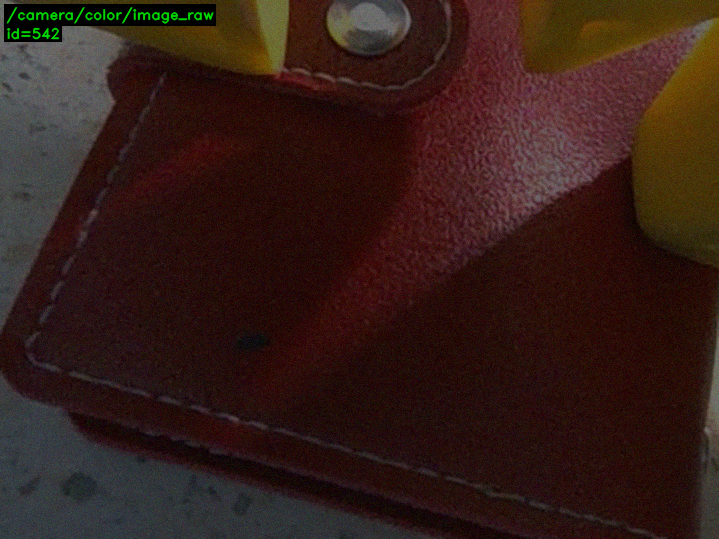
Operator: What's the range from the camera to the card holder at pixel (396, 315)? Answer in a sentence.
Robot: The range from the camera to the card holder at pixel (396, 315) is 8.4 cm.
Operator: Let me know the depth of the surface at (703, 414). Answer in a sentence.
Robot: From the look of it, the surface at (703, 414) is 8.6 cm from the camera.
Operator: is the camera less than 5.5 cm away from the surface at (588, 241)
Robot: No.
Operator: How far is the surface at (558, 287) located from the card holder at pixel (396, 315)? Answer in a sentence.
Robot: The actual distance between the surface at (558, 287) and the card holder at pixel (396, 315) is close to 1.9 cm.
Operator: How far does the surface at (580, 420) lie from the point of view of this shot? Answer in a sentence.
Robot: The surface at (580, 420) has a depth from the camera of 8.1 cm.
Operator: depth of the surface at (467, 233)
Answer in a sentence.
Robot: The range from the camera to the surface at (467, 233) is 8.9 cm.
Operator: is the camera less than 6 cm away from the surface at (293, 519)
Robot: No.
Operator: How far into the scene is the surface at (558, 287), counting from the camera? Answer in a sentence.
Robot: From the lens, the surface at (558, 287) is about 8.8 cm away.
